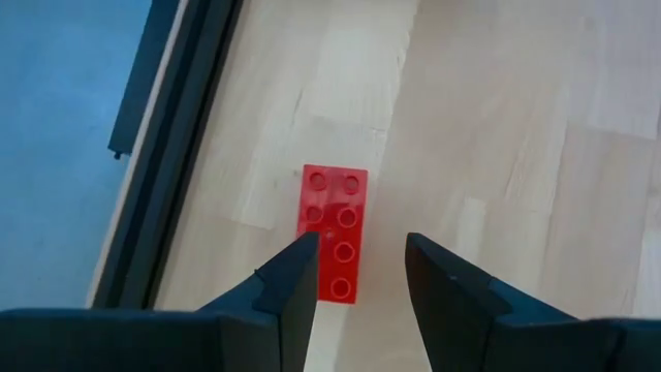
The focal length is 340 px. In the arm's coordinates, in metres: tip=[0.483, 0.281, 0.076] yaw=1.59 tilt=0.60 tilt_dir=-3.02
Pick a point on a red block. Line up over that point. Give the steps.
Red block: at (335, 233)
Where the gripper would land: (362, 255)
Offset right in the image ≈ -0.013 m
Offset up in the image ≈ 0.011 m
Image right, in the arm's axes = (cos(yaw), sin(yaw)) = (cos(1.59), sin(1.59)) = (-0.019, 1.000)
Image up, in the arm's axes = (-sin(yaw), cos(yaw)) = (-1.000, -0.019)
Move = offset right × image right + offset up × image up = -0.013 × (-0.019, 1.000) + 0.011 × (-1.000, -0.019) = (-0.011, -0.013) m
New position = tip + move = (0.483, 0.281) + (-0.011, -0.013) = (0.472, 0.268) m
Length of the move = √((-0.011)² + (-0.013)²) = 0.017 m
Lined up before the move (within 0.02 m)? 0.017 < 0.02, so yes
